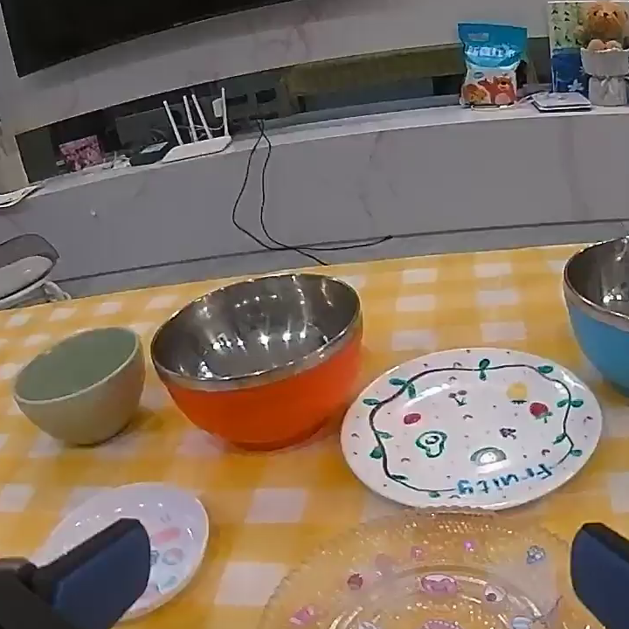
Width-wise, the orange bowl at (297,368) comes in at 4.3 in.
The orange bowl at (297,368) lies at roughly 13.2 in from the camera.
